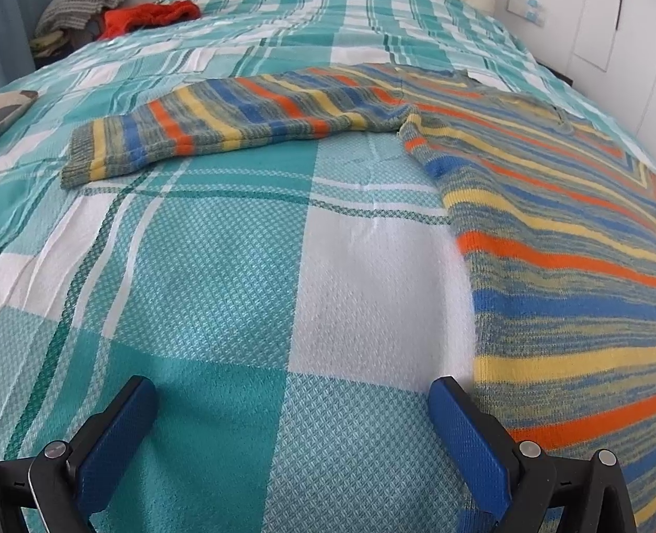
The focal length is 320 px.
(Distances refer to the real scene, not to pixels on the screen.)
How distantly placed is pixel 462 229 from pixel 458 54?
444mm

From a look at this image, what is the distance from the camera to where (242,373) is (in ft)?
0.303

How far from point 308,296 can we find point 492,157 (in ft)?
0.547

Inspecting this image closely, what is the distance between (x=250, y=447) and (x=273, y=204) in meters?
0.100

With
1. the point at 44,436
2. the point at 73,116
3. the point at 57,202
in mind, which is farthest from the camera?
the point at 73,116

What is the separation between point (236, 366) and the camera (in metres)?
0.093

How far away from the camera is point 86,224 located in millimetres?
124

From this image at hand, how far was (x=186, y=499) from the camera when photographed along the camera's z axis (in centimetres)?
6.8

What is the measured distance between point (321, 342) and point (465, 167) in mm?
118

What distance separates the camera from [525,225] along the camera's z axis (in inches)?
5.57

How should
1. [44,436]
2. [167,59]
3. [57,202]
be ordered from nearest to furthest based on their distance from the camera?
[44,436], [57,202], [167,59]

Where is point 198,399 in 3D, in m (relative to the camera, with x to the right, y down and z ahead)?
(-0.039, 0.041, 0.087)

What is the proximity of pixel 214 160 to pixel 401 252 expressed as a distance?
0.367 ft

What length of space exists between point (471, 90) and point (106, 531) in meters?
0.435

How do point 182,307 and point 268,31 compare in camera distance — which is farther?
point 268,31

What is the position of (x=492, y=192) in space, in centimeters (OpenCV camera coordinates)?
(8.2, -3.8, 14.3)

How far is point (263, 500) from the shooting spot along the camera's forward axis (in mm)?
71

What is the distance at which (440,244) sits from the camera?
0.433 feet

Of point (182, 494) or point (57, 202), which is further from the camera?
point (57, 202)

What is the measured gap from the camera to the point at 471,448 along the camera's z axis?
69 mm

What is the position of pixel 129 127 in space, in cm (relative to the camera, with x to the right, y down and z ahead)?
(-13.7, -10.2, 18.2)

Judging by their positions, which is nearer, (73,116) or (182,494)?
(182,494)

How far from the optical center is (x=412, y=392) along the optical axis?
0.093 metres
